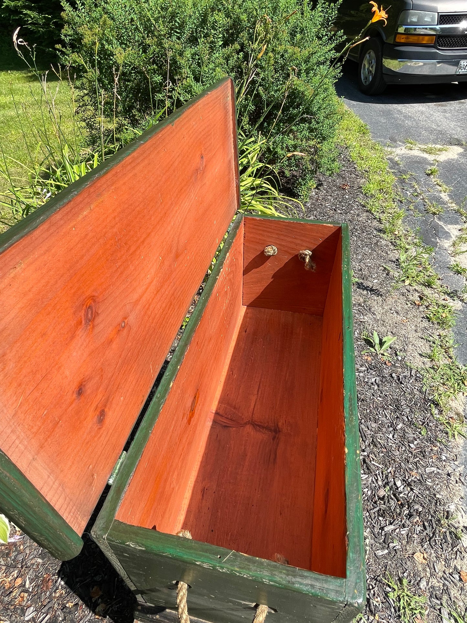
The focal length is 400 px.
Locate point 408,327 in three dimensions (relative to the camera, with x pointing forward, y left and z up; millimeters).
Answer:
(2367, -1030, -92)

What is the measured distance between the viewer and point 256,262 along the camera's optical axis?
204 centimetres

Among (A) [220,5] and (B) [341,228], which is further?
(A) [220,5]

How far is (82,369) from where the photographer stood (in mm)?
793

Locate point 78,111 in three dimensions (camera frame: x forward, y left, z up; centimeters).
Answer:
(353, 137, 176)

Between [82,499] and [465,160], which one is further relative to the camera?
[465,160]

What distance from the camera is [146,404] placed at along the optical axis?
6.13ft

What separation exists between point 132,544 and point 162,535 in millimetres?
59

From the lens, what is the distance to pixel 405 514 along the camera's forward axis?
1.54m

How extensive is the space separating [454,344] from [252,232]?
52.7 inches

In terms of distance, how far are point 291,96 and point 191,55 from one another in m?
0.76

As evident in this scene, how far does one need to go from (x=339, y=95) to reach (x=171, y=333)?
5.70 meters

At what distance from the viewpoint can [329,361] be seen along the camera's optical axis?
1.53 m

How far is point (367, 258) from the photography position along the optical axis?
2.87m

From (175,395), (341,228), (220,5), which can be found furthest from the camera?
(220,5)

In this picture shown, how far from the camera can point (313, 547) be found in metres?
1.23

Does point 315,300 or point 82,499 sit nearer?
point 82,499

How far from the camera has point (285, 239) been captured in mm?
1904

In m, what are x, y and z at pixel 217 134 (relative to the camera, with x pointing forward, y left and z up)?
(1.65, 0.06, 0.73)

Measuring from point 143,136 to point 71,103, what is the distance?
183 inches

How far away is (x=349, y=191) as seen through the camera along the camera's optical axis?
358cm

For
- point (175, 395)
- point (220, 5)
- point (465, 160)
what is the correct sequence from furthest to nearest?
point (465, 160) → point (220, 5) → point (175, 395)

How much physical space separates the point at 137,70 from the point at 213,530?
289 cm
